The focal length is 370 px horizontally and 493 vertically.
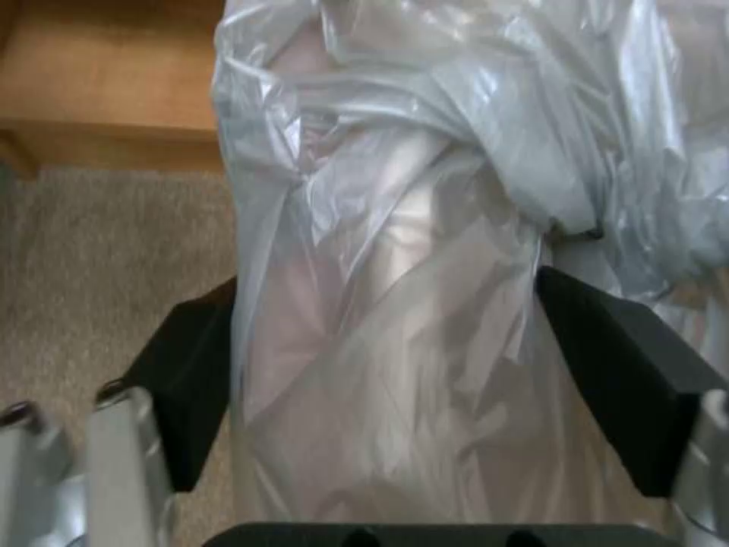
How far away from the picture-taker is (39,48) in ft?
1.108

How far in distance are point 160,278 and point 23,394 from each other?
135mm

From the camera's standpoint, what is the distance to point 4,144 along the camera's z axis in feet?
1.107

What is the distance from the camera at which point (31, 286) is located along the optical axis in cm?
34.9

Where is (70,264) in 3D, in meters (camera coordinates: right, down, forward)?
(-0.289, -0.007, 0.358)

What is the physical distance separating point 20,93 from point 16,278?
0.423 ft

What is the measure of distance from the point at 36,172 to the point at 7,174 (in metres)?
0.032

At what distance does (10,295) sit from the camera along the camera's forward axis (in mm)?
346

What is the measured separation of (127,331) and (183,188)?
0.121 m

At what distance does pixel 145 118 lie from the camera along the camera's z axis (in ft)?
1.072

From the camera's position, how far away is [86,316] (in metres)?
0.349

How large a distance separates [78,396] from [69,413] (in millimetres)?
12

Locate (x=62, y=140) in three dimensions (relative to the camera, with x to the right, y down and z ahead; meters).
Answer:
(-0.285, -0.094, 0.344)

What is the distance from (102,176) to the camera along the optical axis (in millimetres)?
382

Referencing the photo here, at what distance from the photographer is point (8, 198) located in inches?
14.41

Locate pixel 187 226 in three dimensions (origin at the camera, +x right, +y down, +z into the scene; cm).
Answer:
(-18.4, -3.7, 38.2)

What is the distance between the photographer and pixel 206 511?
33.3 cm

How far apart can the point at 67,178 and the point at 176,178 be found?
10.8 cm
